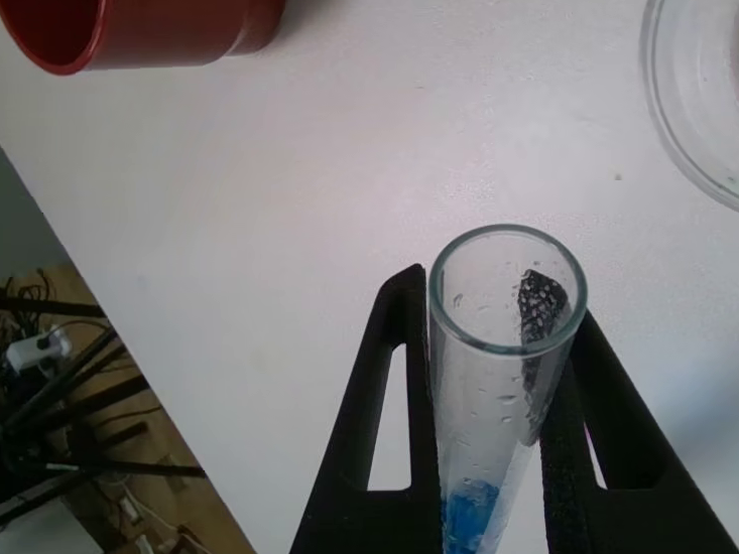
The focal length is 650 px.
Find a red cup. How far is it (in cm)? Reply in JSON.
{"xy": [101, 11], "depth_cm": 21.6}
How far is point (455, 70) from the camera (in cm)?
25.2
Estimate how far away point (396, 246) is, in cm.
29.4
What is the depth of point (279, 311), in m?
0.355
